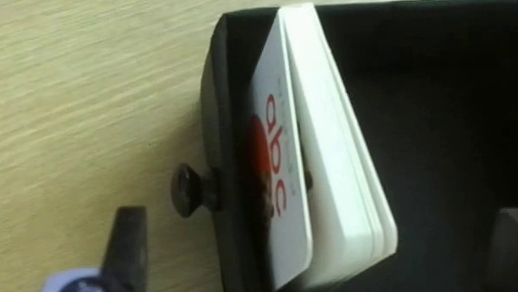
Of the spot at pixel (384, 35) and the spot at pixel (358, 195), the spot at pixel (384, 35) is lower.
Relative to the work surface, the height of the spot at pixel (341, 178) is 9.2 centimetres.
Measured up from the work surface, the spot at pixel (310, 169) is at 8.4 centimetres.
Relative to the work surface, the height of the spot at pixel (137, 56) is 0.0 centimetres.
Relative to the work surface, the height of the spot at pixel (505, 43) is 3.1 centimetres.
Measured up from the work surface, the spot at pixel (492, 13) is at 5.4 centimetres.
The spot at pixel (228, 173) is 5.0 centimetres above the work surface.
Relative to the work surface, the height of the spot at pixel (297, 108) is 8.4 centimetres.
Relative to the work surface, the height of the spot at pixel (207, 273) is 0.0 centimetres.
